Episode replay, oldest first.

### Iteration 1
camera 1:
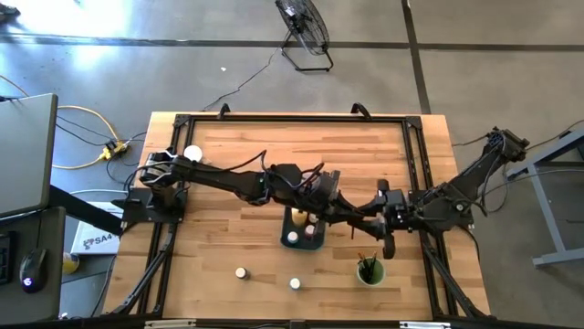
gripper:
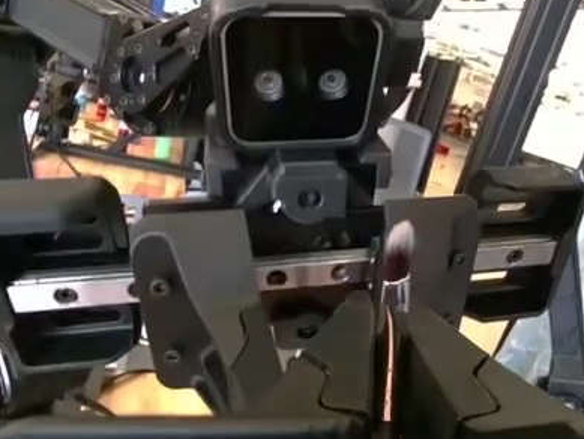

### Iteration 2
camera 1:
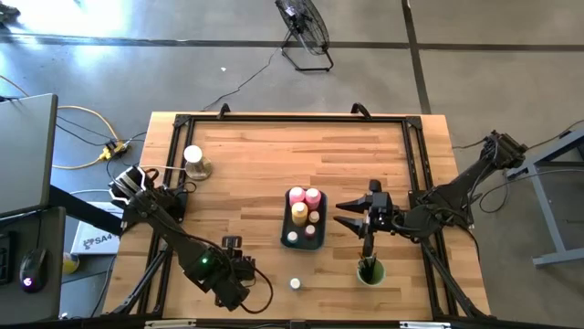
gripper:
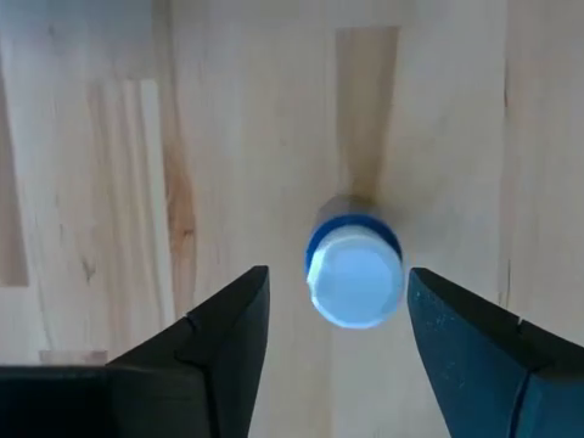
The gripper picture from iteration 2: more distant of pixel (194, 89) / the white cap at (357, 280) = Pixel (194, 89)
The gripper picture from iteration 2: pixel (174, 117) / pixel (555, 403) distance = 20 centimeters
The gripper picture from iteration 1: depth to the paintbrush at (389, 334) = 9 centimeters
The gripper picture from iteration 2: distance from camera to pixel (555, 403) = 5 centimeters
